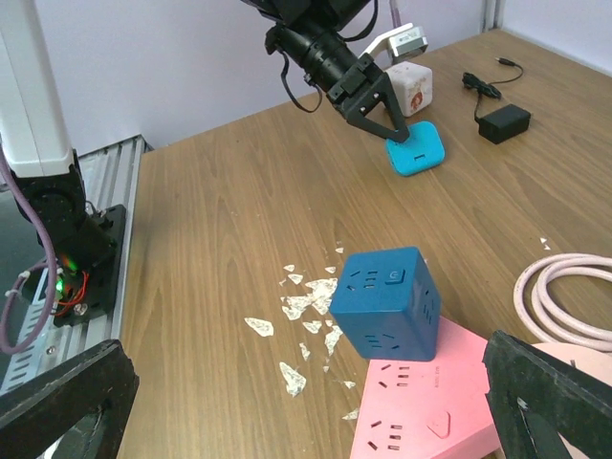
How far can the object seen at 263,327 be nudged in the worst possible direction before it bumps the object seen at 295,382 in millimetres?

32 millimetres

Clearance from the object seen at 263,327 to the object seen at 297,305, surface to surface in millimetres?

18 millimetres

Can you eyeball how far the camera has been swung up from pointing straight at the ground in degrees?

46°

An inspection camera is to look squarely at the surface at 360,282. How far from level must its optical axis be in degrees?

70°

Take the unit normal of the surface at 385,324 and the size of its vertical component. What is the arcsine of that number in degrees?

6°

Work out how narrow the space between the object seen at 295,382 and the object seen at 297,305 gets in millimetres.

44 millimetres

